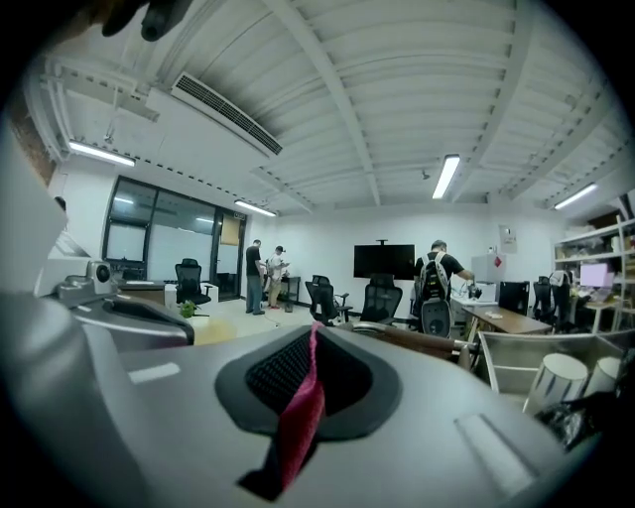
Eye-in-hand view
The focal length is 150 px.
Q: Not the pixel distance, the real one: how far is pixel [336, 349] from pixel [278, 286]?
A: approx. 379.4 cm
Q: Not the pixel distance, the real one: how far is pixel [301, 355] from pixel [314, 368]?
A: approx. 2.5 cm
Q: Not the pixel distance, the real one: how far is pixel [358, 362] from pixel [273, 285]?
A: approx. 379.8 cm
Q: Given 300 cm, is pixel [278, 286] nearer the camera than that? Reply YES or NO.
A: NO
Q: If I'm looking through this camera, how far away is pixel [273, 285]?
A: approx. 349.3 cm
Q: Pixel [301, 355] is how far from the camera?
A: approx. 8.7 cm
